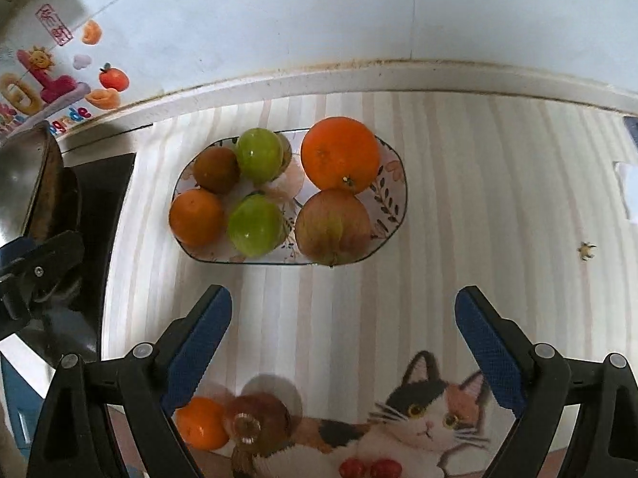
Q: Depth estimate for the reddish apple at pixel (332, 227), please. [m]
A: 0.235 m
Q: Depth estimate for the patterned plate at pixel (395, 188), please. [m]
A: 0.304 m
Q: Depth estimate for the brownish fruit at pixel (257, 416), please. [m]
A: 0.204 m
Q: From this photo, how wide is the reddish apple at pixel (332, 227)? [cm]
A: 6.4 cm
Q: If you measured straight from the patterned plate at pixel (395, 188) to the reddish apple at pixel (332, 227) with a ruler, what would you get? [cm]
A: 9.9 cm
